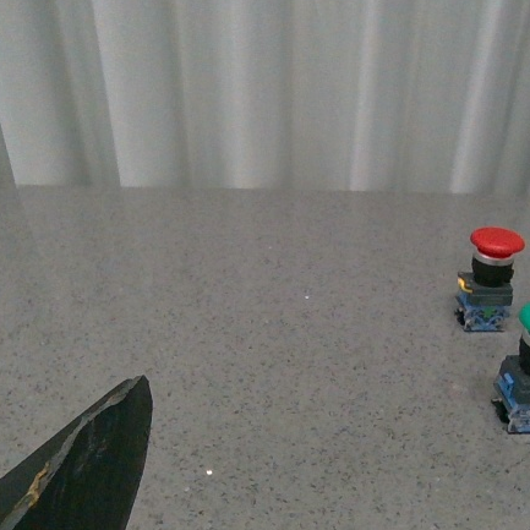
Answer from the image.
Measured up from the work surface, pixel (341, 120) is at 4 in.
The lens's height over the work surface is 9 in.
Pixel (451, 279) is 0 in above the work surface.
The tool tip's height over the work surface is 6 in.
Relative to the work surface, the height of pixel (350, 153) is 2 in.
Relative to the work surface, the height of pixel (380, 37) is 8 in.
